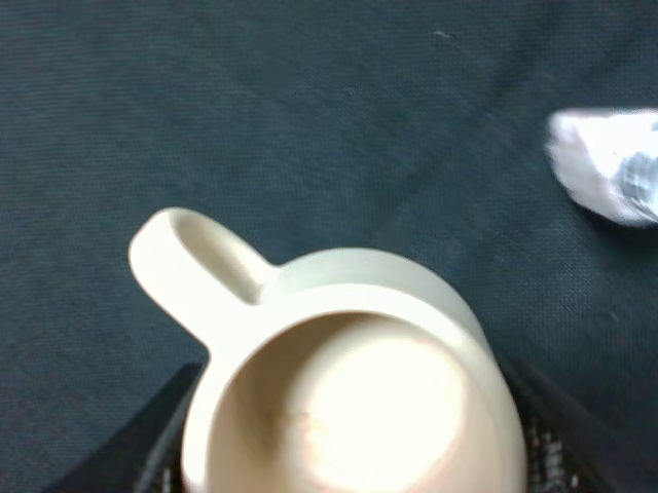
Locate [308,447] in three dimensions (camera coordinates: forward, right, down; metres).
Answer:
(0.133, -0.005, 0.042)

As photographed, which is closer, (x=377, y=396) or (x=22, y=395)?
(x=377, y=396)

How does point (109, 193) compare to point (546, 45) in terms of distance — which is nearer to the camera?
point (546, 45)

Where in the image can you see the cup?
(350,380)

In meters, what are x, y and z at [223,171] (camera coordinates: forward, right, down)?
(0.266, -0.046, -0.033)

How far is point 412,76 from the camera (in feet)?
0.832

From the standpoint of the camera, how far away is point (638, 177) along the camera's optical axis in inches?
8.09

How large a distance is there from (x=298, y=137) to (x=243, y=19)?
5.1 cm

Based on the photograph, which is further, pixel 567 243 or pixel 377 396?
pixel 567 243

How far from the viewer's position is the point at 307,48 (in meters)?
0.253

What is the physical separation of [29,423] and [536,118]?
266mm

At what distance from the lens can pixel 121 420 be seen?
0.311 feet

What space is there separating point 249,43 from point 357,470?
18.0cm

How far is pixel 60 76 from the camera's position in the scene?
10.23 inches

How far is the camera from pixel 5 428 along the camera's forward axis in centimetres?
30.0

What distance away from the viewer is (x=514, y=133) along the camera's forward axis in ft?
0.838

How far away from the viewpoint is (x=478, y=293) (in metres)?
0.273

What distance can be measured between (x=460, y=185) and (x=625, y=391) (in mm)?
120
